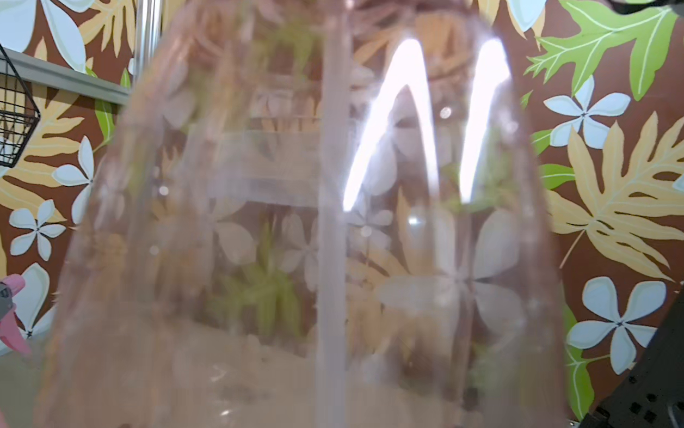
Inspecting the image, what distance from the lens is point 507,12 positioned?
1.998 ft

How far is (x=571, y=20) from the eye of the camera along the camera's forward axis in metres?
0.598

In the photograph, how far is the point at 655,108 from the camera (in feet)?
1.943

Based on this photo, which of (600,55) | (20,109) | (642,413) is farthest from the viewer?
(600,55)

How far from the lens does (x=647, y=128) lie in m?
0.595

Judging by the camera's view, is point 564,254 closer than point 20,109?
No

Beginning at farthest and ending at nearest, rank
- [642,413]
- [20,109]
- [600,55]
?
[600,55]
[20,109]
[642,413]

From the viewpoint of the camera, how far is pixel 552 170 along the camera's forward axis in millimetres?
618

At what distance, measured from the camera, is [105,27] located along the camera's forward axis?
60.4cm

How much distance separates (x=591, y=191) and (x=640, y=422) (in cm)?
35.3

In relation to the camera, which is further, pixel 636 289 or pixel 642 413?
pixel 636 289

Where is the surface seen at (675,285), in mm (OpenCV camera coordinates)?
(483, 102, 608)

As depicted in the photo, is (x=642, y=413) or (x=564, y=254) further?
(x=564, y=254)

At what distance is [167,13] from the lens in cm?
70.3

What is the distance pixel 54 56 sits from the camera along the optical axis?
51.7 cm

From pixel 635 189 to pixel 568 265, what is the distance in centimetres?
13.3

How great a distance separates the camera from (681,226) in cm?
60.0

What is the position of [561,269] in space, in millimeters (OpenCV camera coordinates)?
(341, 85, 630)

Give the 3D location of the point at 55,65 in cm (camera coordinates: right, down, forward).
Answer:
(-42.1, -20.4, 49.7)

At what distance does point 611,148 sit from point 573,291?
0.677ft

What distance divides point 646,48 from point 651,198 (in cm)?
19.6

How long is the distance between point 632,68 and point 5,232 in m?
0.931

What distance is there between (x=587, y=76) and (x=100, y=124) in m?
0.793
